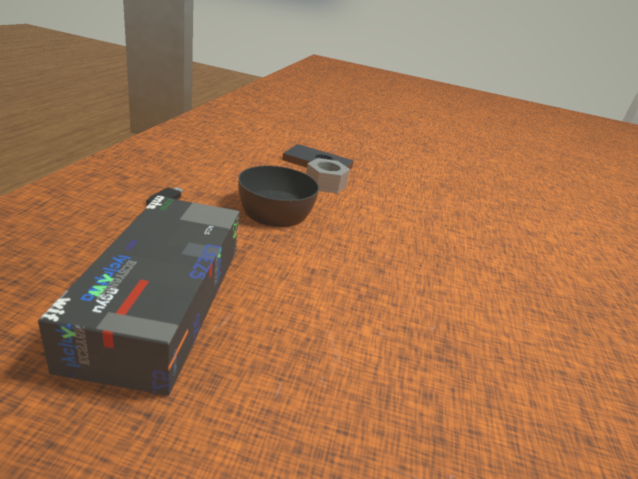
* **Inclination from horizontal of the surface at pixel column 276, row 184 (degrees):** 74
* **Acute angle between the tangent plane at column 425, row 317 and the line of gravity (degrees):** 90
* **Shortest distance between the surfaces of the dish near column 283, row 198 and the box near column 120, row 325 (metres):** 0.043
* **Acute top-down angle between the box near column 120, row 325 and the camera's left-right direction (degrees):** 85
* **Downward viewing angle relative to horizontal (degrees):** 31
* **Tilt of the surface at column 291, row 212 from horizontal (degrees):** 78
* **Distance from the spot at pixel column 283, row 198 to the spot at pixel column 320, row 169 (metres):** 0.060
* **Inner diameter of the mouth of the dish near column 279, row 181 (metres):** 0.068
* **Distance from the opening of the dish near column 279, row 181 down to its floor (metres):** 0.022
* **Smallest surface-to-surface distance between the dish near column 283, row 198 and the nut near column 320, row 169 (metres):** 0.033
